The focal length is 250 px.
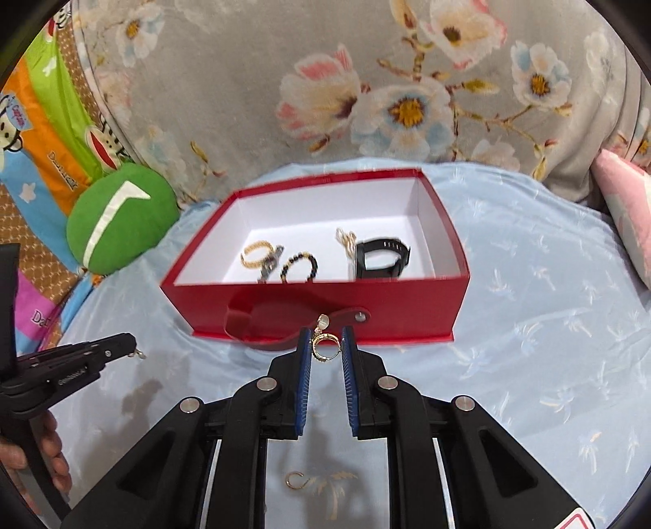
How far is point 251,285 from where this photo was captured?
0.721 feet

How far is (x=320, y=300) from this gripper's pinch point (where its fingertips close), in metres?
0.09

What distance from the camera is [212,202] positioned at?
62.5 cm

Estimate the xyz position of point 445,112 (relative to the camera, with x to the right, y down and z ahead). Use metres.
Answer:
(0.232, -0.316, 0.381)

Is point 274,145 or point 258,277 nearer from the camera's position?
point 258,277

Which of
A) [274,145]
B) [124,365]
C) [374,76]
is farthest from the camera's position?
[274,145]

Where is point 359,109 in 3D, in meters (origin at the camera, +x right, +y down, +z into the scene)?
(0.063, -0.318, 0.411)

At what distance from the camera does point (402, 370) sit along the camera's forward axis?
227mm

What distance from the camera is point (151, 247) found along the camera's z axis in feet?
1.85

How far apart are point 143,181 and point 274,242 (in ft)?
1.57

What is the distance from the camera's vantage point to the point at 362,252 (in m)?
0.31

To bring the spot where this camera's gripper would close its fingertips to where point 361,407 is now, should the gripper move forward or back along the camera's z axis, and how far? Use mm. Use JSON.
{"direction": "back", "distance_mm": 60}

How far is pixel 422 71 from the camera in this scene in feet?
1.05

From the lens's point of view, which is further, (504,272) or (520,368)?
(504,272)

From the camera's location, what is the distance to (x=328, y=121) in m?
0.44

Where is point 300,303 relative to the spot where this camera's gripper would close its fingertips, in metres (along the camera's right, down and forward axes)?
(-0.026, -0.010, 0.097)

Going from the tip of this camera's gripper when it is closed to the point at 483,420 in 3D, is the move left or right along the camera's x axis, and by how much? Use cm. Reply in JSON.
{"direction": "right", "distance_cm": 4.4}

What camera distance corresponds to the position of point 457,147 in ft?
1.46

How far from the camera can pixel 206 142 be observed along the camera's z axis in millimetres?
482

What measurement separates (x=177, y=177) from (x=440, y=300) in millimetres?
688

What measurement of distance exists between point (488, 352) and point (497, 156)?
45.3 centimetres

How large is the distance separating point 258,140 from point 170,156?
0.843ft

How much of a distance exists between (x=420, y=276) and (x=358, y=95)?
13.83 inches

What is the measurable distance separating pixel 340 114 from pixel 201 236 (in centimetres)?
34.3

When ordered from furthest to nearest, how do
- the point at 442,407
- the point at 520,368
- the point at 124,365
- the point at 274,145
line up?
the point at 274,145 > the point at 124,365 > the point at 520,368 > the point at 442,407

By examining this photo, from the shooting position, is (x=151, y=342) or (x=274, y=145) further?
(x=274, y=145)

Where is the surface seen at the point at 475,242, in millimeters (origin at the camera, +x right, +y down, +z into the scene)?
(231, -49, 346)
